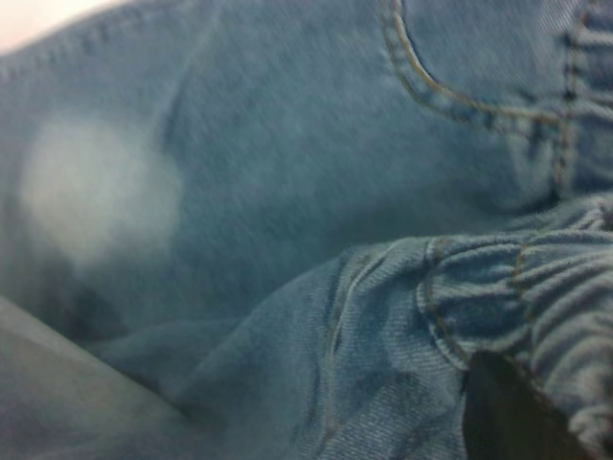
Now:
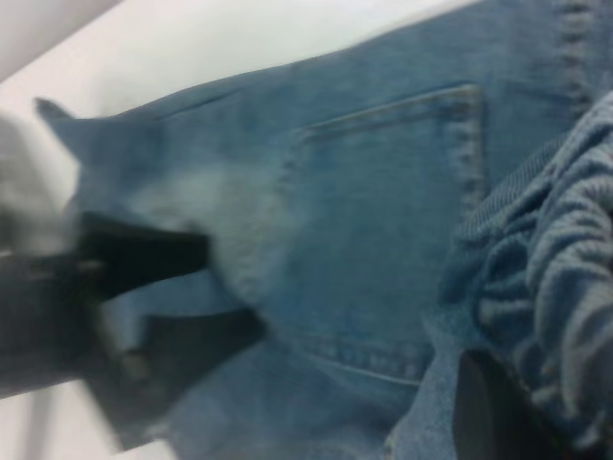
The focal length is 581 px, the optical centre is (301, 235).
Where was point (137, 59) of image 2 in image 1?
out of view
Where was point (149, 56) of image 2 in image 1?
out of view
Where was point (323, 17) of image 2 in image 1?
out of view
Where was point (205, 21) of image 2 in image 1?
out of view
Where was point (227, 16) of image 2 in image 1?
out of view
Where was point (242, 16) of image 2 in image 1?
out of view
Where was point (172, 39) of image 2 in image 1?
out of view
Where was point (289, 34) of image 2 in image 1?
out of view
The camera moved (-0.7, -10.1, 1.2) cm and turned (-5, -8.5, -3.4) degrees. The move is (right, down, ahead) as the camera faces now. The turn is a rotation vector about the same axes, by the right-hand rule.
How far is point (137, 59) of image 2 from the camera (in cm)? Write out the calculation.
In image 1: out of view, so can't triangulate
Depth by eye ≈ 43.4 cm
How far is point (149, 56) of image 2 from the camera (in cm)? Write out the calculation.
In image 1: out of view, so can't triangulate
Depth by eye ≈ 42.3 cm
